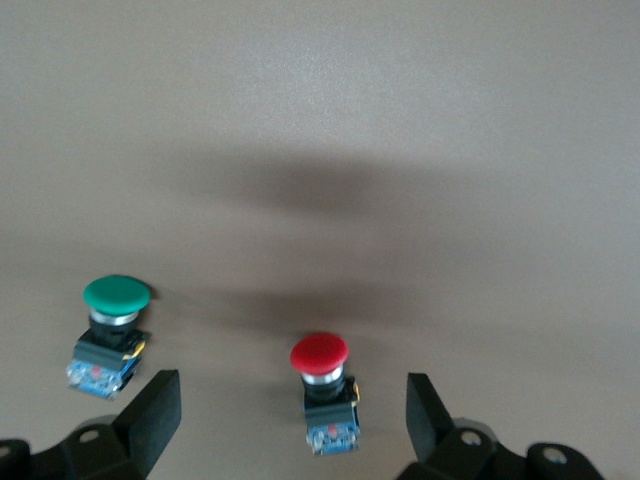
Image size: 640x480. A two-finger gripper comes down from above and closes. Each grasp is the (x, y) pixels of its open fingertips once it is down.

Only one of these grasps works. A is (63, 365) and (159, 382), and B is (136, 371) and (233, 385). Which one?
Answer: A

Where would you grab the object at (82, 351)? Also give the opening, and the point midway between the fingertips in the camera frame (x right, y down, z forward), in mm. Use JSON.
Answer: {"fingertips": [[78, 319], [161, 346]], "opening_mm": 60, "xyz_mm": [-142, 64, 269]}

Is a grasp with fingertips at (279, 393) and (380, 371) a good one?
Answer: Yes

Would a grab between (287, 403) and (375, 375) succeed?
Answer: Yes

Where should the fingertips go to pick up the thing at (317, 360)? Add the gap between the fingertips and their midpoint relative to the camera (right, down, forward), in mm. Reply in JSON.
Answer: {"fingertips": [[291, 391], [373, 381]], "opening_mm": 59, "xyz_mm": [7, 103, 274]}

